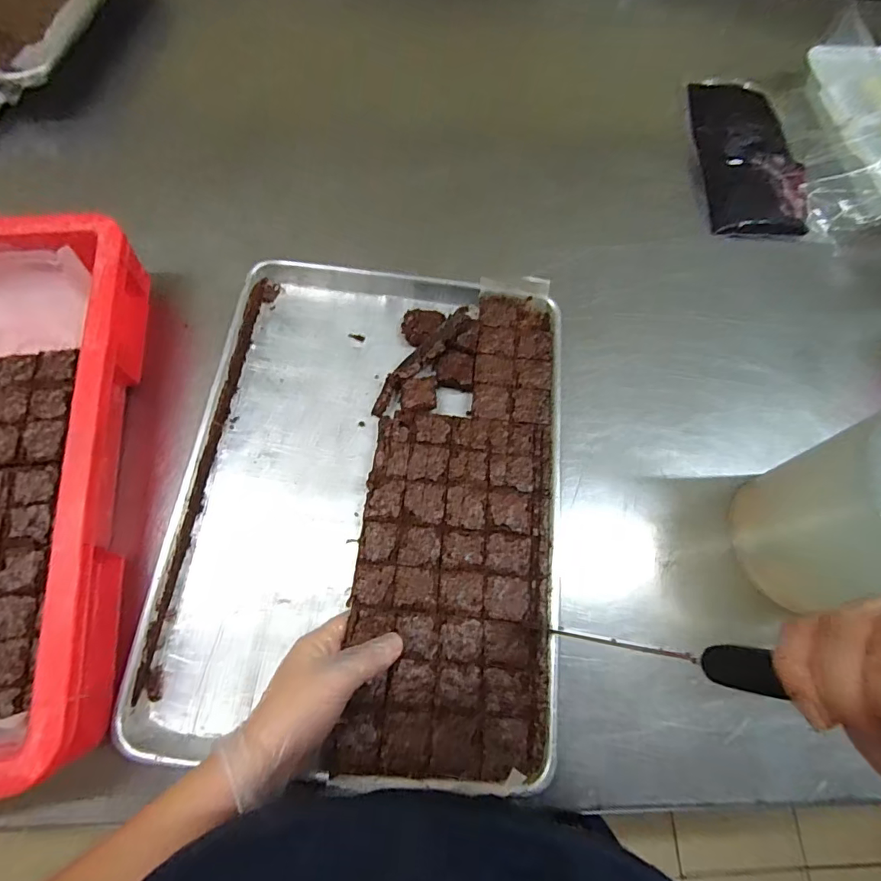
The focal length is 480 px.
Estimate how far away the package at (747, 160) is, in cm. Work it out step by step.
Opposite edges: (732, 83), (763, 237)
Physical size ≈ 20.3 cm
Apparent size = √((763 - 732)² + (237 - 83)²) = 157 px
Depth = focal length × physical size / apparent size = 480 × 20.3 / 157 = 62.1 cm
